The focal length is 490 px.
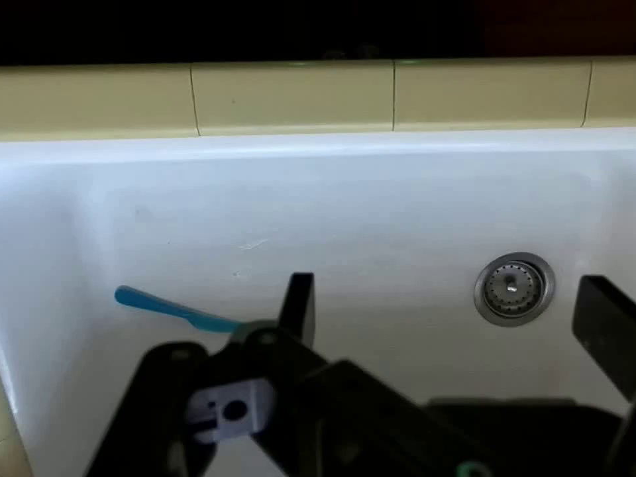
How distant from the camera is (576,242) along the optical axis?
2.029ft

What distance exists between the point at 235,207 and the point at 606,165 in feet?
1.49

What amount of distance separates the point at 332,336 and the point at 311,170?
0.23 meters

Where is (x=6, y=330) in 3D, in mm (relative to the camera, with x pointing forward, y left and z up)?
(497, 304, -91)

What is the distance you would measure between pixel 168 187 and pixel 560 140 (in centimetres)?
43.0

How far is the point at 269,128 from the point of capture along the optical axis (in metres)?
0.39

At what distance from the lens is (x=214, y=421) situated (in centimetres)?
11.6

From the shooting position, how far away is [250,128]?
0.39m

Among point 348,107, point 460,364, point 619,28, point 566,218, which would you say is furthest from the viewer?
point 460,364

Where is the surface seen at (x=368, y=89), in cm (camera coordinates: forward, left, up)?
(37.3, -3.9, 11.5)

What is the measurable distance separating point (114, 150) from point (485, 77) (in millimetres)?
306

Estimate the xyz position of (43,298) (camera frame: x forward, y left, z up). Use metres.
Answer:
(0.543, 0.294, -0.064)

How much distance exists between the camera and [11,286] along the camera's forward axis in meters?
0.50

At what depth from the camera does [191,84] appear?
1.227 ft

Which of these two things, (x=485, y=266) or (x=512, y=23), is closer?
(x=512, y=23)

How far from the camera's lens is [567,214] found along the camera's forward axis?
23.81 inches

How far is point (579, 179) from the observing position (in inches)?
23.03

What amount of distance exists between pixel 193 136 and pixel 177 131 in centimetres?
1.3

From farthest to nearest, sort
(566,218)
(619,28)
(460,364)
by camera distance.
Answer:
1. (460,364)
2. (566,218)
3. (619,28)

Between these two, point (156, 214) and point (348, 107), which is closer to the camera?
point (348, 107)

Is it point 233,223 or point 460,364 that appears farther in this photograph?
point 460,364

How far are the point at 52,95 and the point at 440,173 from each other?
40.7 centimetres

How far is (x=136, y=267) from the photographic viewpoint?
62.9 centimetres
